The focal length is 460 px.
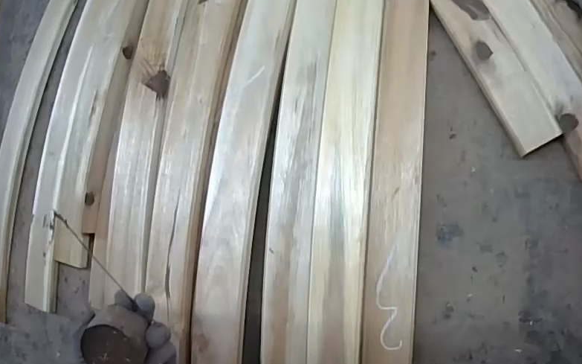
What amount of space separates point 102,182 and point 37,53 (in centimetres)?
23.7

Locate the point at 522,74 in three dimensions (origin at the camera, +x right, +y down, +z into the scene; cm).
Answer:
(23.5, -11.1, 41.6)

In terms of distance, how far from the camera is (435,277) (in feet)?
1.423

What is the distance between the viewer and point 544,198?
0.415 metres

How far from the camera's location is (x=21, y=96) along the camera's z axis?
1.856ft

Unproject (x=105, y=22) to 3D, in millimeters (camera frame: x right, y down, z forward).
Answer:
(-259, -201, 551)

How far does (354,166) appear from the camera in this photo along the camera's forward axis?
426 millimetres

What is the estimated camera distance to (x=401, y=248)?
42.5 cm

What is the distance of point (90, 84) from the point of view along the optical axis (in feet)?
1.782

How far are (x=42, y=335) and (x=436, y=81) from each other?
0.602 m

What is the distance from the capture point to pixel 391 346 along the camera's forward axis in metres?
0.411

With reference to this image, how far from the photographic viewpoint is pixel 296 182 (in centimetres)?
45.9

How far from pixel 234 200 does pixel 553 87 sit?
1.131ft

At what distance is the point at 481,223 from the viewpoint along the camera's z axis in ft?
1.409

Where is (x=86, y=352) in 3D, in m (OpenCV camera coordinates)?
(-0.177, 0.139, 0.334)
